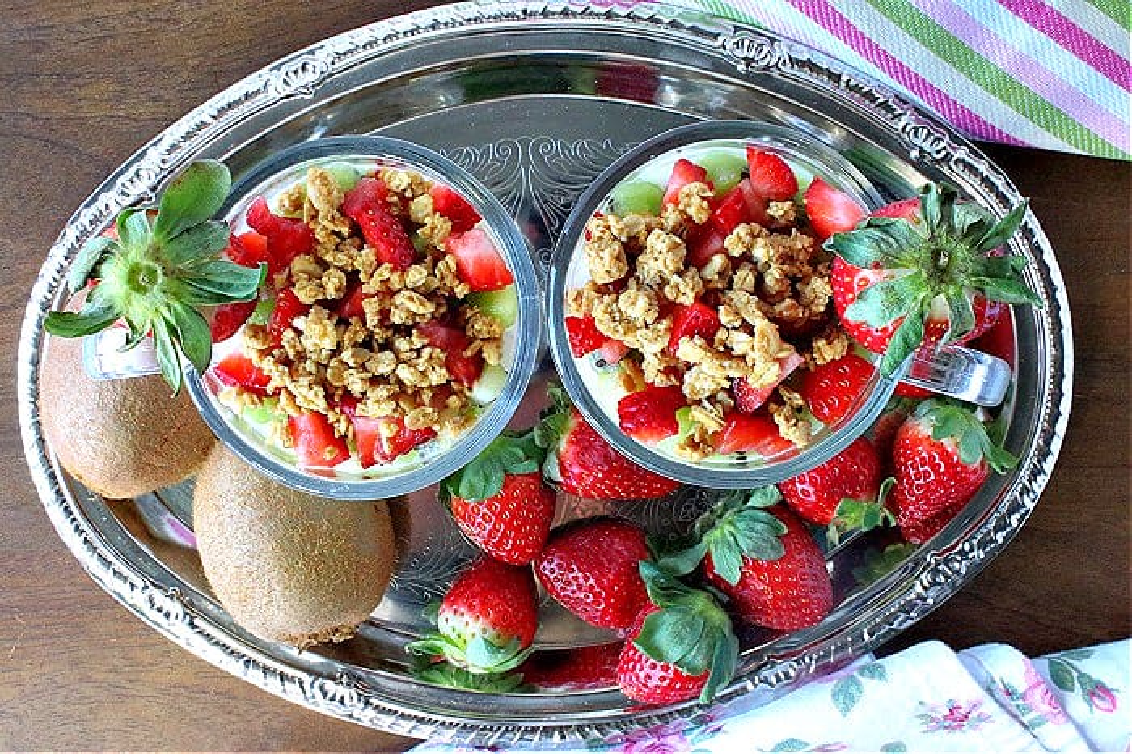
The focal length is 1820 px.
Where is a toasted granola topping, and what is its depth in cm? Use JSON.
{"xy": [728, 283], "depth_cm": 39.6}
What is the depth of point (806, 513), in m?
0.436
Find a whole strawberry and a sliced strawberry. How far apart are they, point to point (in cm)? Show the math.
Whole strawberry: pixel (925, 274), depth ≈ 37.6 cm
Sliced strawberry: pixel (765, 392), depth ≈ 39.6 cm
Offset in the image plane ≈ 3.9 cm
Depth offset = 39.6 - 37.6 = 2.0 cm
Straight-line distance = √(offset in the image plane² + depth offset²) = √(3.9² + 2.0²) = 4.4 cm
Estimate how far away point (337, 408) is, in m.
0.401
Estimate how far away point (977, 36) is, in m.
0.455
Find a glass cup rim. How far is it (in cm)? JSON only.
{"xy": [566, 356], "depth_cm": 40.8}
